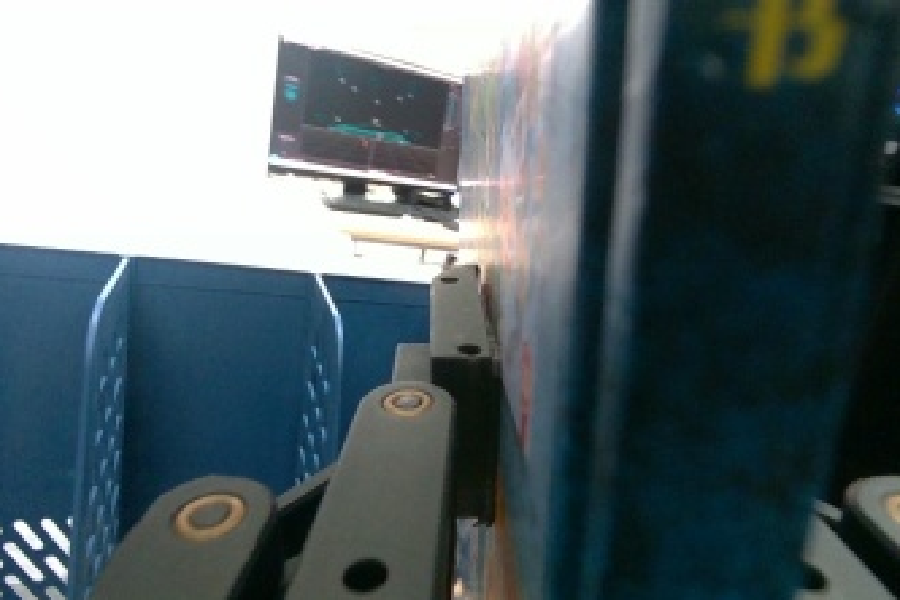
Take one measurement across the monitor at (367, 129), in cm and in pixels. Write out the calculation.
Real size ~ 41.4 cm
Opposite edges: (358, 209), (375, 58)
Size in the image = sqrt((375 - 358)**2 + (209 - 58)**2) = 152 px
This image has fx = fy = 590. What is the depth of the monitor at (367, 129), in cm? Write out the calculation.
Depth = focal length * real size / size in the image = 590 * 41.4 / 152 = 160.7 cm
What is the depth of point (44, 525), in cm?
28.5
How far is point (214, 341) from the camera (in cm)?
28.4
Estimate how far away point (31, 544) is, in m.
0.286
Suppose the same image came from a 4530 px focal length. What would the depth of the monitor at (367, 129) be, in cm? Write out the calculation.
Depth = focal length * real size / size in the image = 4530 * 41.4 / 152 = 1233.8 cm
